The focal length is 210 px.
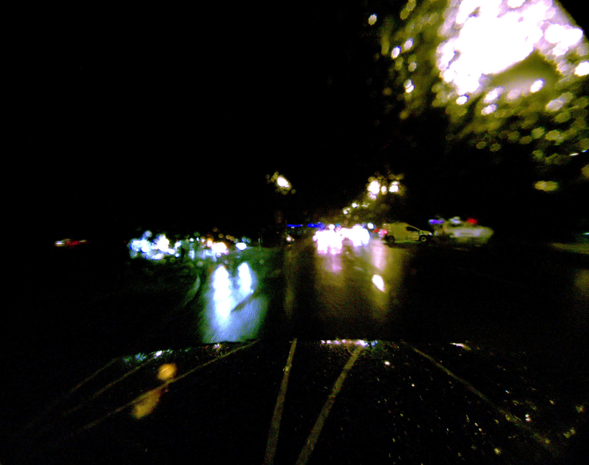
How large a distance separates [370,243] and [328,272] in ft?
43.9

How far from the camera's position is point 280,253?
592 inches

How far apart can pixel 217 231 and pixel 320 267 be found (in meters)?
65.1

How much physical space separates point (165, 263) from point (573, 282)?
16.6 m

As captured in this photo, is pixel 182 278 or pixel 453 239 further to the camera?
pixel 453 239

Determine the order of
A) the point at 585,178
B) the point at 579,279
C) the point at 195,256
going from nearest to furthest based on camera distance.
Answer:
the point at 579,279
the point at 585,178
the point at 195,256

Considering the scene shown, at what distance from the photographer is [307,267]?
939 centimetres

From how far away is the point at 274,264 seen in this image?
10.9m

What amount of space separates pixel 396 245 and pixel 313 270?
14089mm

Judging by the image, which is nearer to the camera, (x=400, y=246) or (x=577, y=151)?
(x=577, y=151)

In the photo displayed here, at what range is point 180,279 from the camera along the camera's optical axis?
7.19m

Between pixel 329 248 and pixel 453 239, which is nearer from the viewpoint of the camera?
pixel 329 248

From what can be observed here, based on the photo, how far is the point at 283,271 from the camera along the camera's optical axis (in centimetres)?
878

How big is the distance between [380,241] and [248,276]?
15342mm

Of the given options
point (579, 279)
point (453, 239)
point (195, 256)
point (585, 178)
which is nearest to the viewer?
point (579, 279)

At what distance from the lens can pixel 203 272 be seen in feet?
32.3

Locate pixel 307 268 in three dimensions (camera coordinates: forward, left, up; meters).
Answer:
(9.13, -0.50, -1.50)

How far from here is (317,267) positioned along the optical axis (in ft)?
30.8

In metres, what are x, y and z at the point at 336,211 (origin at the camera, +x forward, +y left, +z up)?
(45.01, -8.96, 5.12)

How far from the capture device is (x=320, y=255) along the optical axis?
44.1 feet

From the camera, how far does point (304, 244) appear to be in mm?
23341

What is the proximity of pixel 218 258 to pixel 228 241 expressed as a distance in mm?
2478

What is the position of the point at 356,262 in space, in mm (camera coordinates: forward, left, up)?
(9876, -2888, -1341)
